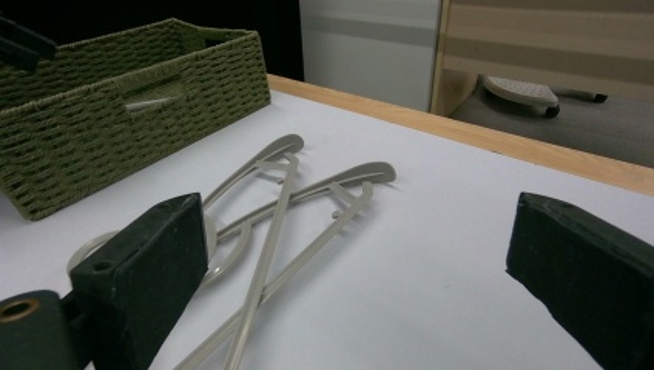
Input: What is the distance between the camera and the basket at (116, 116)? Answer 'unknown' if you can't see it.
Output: 16.0 in
